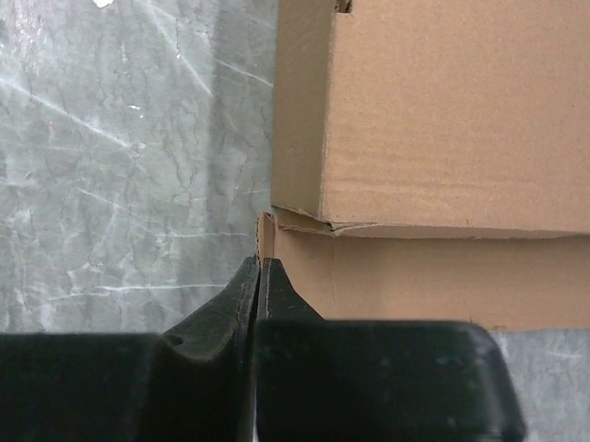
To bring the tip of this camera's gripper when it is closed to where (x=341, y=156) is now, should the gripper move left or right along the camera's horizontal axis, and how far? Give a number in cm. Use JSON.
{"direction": "right", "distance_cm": 2.5}

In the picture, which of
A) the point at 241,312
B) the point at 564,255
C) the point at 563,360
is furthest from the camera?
the point at 563,360

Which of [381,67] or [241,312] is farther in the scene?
[381,67]

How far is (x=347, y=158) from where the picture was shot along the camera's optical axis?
0.388 feet

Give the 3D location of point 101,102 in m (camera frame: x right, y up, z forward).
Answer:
(-0.077, 0.047, 0.154)

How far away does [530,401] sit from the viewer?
24.4 centimetres

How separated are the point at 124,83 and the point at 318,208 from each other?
98 millimetres

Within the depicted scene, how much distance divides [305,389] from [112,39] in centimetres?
16.5

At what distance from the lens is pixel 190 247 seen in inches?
6.77

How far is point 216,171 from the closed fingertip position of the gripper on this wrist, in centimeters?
5.0

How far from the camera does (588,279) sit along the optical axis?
23.0 centimetres

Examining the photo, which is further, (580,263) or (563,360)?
(563,360)

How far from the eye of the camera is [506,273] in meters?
0.214

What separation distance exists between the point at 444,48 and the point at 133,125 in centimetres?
11.8

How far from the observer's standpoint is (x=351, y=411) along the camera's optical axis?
3.0 cm

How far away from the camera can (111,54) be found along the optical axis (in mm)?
153

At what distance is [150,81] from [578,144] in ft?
0.528

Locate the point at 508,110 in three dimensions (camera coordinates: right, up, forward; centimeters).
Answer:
(6.9, 3.6, 13.2)

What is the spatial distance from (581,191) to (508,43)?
59 millimetres

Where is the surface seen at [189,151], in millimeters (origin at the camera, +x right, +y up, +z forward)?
(-45, 29, 167)

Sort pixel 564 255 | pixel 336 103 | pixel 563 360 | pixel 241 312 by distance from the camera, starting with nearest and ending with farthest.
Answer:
1. pixel 241 312
2. pixel 336 103
3. pixel 564 255
4. pixel 563 360

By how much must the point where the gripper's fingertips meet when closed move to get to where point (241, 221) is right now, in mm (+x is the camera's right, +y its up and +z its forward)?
(-12, 18, 28)

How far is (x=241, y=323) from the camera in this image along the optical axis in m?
0.085

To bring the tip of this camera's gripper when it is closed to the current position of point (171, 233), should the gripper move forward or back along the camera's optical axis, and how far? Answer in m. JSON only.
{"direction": "forward", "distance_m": 0.020}

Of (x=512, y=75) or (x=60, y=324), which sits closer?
(x=512, y=75)

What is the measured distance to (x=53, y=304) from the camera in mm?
158

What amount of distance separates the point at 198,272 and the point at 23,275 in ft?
0.226
